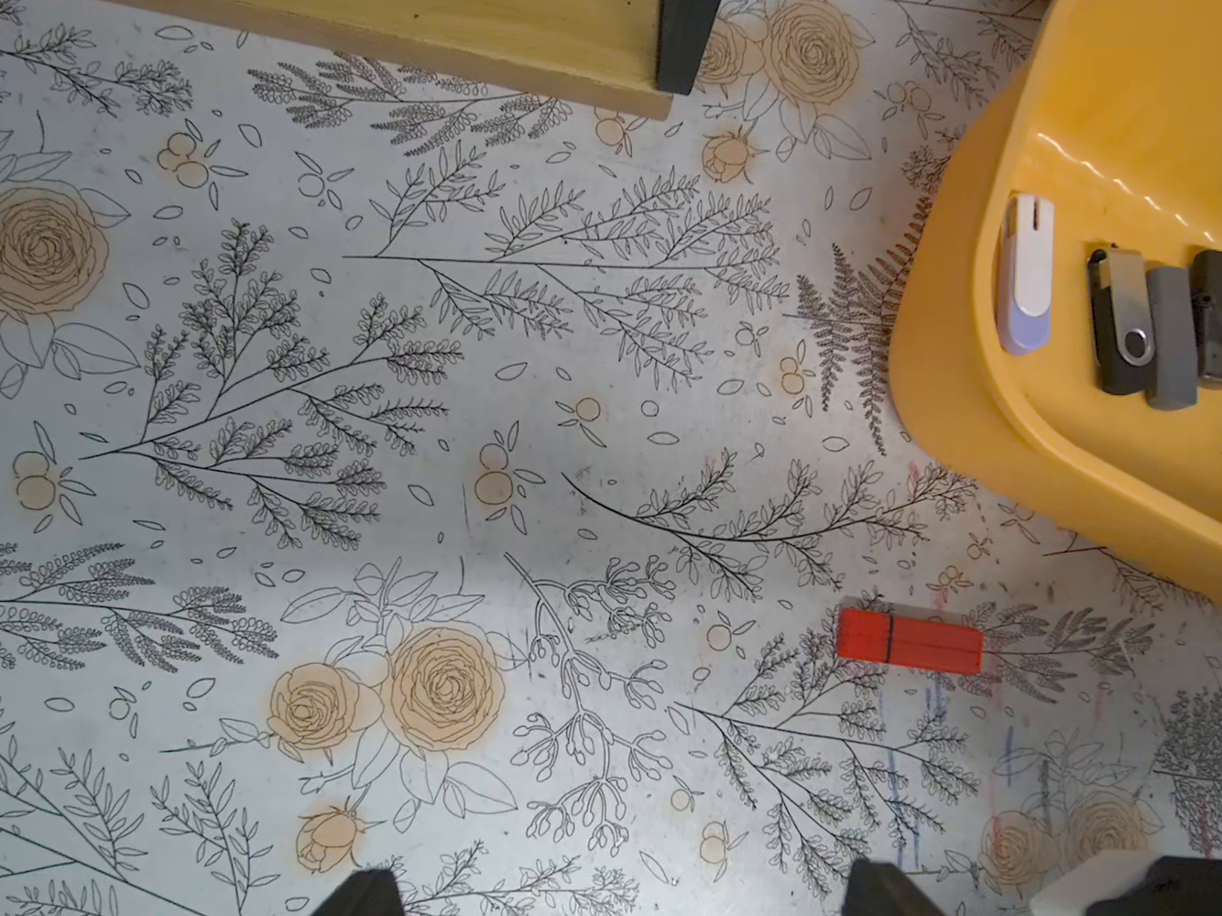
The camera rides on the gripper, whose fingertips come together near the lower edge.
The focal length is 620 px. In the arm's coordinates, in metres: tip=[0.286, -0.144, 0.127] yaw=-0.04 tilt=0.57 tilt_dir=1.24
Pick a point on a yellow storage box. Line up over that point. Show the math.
Yellow storage box: at (960, 398)
Where the gripper would land: (549, 728)
Offset right in the picture: about 0.123 m
Offset up in the picture: about 0.100 m
Picture right, in the arm's axes = (cos(yaw), sin(yaw)) = (cos(-0.04), sin(-0.04)) = (0.999, -0.040)
Picture up, in the arm's axes = (-sin(yaw), cos(yaw)) = (0.040, 0.999)
Move = offset right * picture right + offset up * picture up = 0.123 * (0.999, -0.040) + 0.100 * (0.040, 0.999) = (0.127, 0.095) m
New position = tip + move = (0.286, -0.144) + (0.127, 0.095) = (0.413, -0.049) m
Distance to move = sqrt(0.127^2 + 0.095^2) = 0.159 m
Lined up before moving (within 0.02 m)? 0.159 >= 0.02, so no
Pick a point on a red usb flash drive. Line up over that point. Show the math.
Red usb flash drive: at (910, 642)
Where the gripper would land: (549, 728)
Offset right in the picture: about 0.130 m
Offset up in the picture: about 0.026 m
Picture right, in the arm's axes = (cos(yaw), sin(yaw)) = (cos(-0.04), sin(-0.04)) = (0.999, -0.040)
Picture up, in the arm's axes = (-sin(yaw), cos(yaw)) = (0.040, 0.999)
Move = offset right * picture right + offset up * picture up = 0.130 * (0.999, -0.040) + 0.026 * (0.040, 0.999) = (0.131, 0.021) m
New position = tip + move = (0.286, -0.144) + (0.131, 0.021) = (0.417, -0.123) m
Distance to move = sqrt(0.131^2 + 0.021^2) = 0.133 m
Lined up before moving (within 0.02 m)? 0.133 >= 0.02, so no
